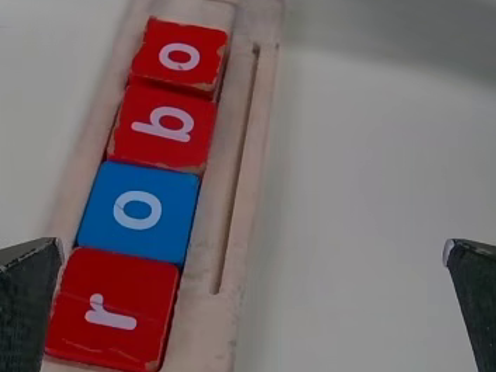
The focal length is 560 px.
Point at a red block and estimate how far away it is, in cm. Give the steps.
Position in the image: (113, 305)
Edges: (101, 365), (123, 255)
Size in the image = sqrt((123 - 101)^2 + (365 - 255)^2) = 112 px
Physical size ≈ 3.1 cm
Distance from the camera = focal length * physical size / size in the image = 560 * 3.1 / 112 = 15.5 cm
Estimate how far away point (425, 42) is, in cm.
22.5
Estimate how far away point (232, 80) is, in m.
0.200
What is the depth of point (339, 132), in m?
0.196
